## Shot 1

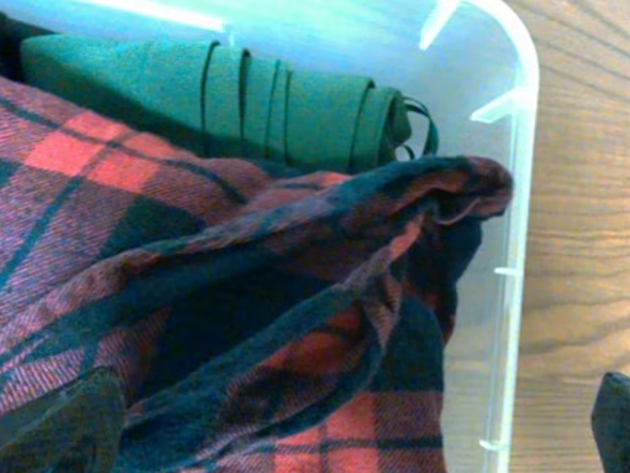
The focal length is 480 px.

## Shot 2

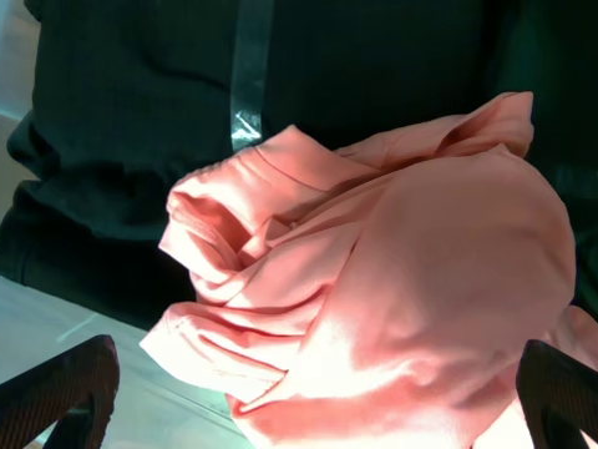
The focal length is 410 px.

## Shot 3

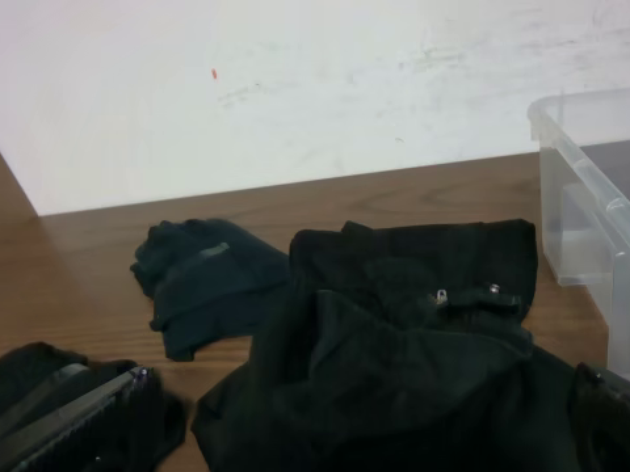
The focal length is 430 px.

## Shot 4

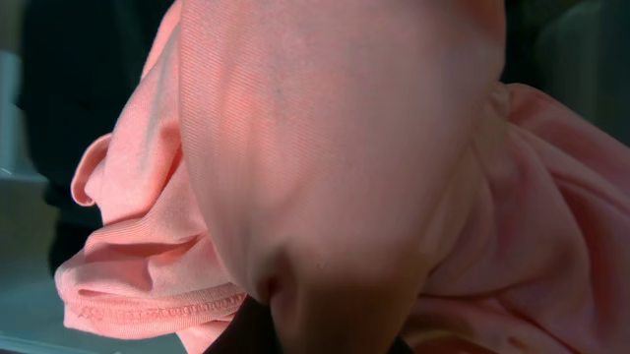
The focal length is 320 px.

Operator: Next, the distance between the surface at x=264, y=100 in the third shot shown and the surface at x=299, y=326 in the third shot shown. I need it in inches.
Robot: about 15.5 inches
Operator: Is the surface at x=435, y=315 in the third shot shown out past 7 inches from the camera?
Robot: yes
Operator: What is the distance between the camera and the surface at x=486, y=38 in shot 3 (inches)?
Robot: about 20.1 inches
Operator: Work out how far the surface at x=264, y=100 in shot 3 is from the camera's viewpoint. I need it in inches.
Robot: about 23.1 inches
